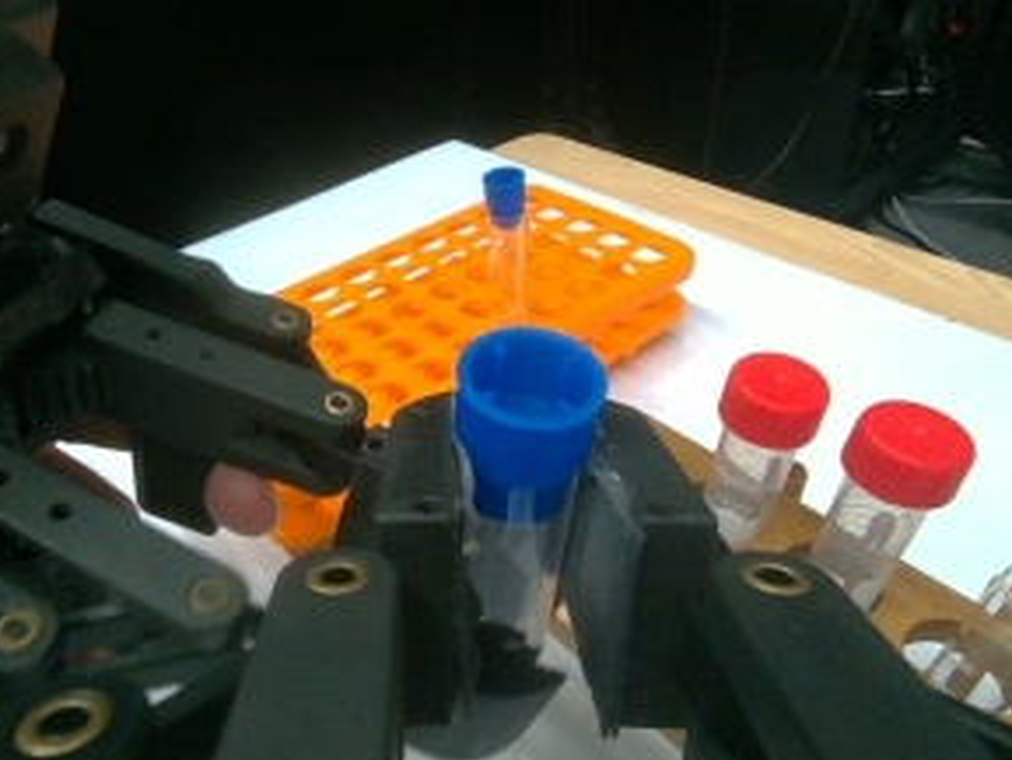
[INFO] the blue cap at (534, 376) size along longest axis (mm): 19
